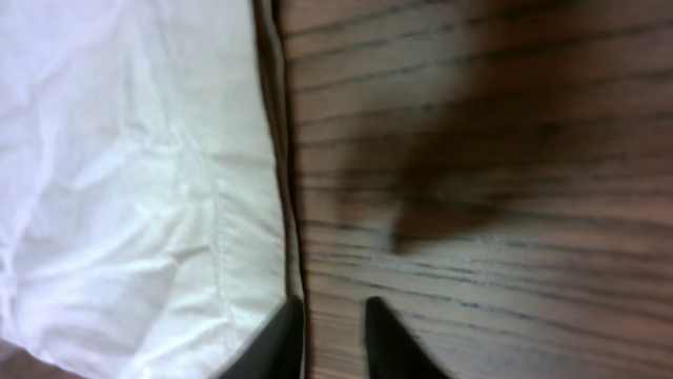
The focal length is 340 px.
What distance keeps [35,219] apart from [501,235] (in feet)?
0.702

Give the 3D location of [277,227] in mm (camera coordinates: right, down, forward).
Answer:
(-19, 14, 118)

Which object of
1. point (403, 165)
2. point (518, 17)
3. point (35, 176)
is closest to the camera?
point (518, 17)

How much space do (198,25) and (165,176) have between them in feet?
0.184

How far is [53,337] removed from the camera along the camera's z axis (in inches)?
8.84

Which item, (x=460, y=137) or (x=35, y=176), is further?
(x=35, y=176)

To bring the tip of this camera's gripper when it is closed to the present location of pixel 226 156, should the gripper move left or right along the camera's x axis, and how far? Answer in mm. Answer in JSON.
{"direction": "left", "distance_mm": 34}

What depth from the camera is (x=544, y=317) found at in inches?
3.92

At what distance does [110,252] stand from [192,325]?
52 millimetres

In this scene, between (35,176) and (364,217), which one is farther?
(35,176)

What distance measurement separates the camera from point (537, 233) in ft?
0.293

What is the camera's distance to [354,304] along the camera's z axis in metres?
0.124

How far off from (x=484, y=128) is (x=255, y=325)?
0.400 ft

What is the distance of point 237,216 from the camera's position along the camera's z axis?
12.0 cm

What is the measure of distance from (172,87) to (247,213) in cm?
4.7

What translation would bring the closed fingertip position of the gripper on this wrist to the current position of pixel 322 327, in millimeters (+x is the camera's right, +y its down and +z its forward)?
(-4, 21, 41)

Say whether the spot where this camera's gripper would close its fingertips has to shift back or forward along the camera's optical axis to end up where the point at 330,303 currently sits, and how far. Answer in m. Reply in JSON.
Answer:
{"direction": "forward", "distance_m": 0.033}

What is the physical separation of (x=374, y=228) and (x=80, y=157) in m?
0.123

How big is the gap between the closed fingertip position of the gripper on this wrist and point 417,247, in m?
0.032

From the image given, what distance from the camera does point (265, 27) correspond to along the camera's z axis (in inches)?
3.53

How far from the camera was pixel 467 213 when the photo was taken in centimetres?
9.4

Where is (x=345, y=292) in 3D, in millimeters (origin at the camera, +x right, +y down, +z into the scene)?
(4, 37, 123)

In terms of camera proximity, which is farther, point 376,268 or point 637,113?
point 376,268

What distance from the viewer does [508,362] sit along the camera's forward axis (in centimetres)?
11.2

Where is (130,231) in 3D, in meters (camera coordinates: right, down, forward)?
(-0.088, 0.019, 0.147)

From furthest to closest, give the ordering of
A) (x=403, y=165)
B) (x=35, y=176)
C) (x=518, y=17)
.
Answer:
(x=35, y=176) → (x=403, y=165) → (x=518, y=17)

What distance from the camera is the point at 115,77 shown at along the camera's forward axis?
0.113m
